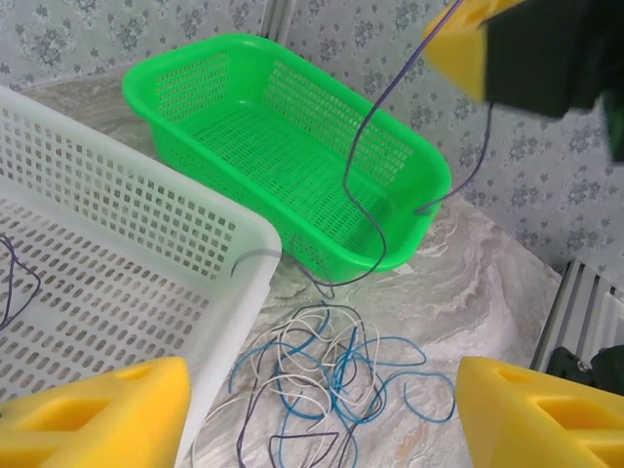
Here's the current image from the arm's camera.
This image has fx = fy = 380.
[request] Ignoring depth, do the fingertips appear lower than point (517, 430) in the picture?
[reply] no
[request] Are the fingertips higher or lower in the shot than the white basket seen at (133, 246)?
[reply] lower
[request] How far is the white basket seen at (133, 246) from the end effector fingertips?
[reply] 353 mm
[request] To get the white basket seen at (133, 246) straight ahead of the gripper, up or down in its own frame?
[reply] down
